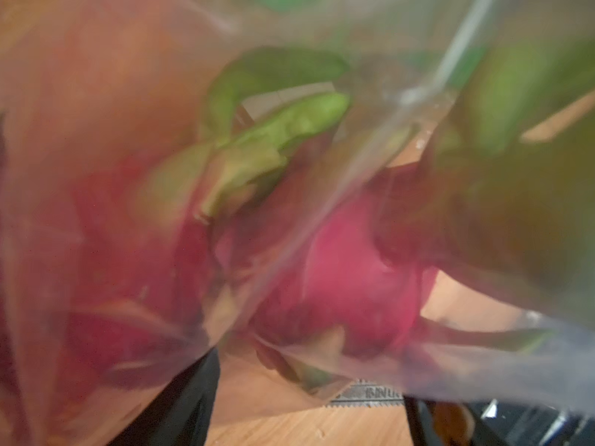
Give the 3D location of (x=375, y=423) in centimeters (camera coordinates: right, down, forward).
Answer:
(5.8, 13.9, 18.7)

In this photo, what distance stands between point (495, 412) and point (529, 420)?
0.029 metres

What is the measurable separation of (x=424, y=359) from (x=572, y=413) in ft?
0.453

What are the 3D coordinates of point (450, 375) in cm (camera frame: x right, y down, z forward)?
(11.0, 10.2, 17.7)

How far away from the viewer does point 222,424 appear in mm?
182

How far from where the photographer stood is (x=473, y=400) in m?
0.191

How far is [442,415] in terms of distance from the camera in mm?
66

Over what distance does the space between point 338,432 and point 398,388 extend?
0.230ft

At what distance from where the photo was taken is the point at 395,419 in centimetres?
18.8

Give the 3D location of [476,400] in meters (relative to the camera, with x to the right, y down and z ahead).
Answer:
(0.140, 0.130, 0.193)

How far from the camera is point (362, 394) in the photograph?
0.181 metres

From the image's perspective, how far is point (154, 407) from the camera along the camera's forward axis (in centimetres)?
6.8

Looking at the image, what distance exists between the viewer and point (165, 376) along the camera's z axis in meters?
0.195

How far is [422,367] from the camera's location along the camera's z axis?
0.175 meters

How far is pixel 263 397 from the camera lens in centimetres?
18.4
